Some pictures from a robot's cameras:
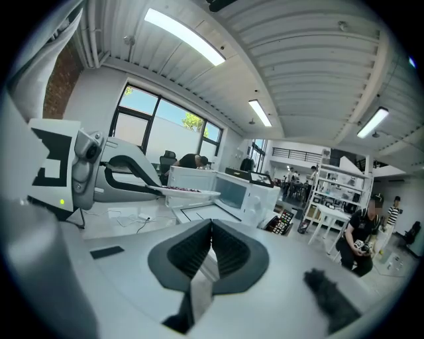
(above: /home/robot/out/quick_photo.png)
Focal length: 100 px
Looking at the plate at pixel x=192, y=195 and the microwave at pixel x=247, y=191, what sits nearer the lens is the plate.
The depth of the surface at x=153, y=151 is 8 ft.
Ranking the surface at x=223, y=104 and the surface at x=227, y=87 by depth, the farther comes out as the surface at x=223, y=104.
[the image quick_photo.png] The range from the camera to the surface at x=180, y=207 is 2 ft.
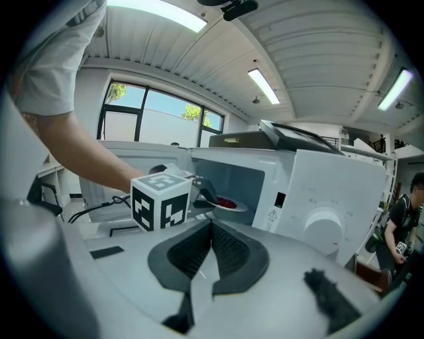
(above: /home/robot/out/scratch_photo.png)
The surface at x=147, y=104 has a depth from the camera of 6 ft.
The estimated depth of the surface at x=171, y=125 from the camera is 8 ft.
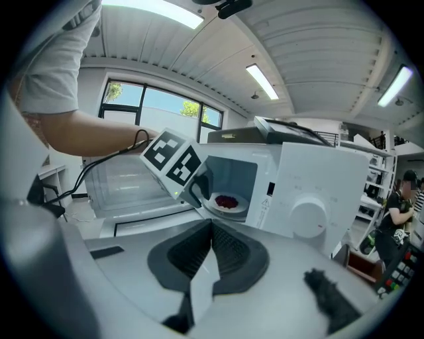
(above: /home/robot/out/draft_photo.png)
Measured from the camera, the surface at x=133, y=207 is 1 ft away.
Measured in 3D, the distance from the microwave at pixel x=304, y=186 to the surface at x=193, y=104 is 10 ft.
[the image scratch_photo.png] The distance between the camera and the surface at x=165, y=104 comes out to 7 ft.
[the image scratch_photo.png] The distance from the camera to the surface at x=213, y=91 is 8 ft.
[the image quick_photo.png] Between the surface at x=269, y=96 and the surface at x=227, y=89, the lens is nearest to the surface at x=269, y=96.
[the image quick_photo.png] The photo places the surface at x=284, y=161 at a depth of 13 ft.
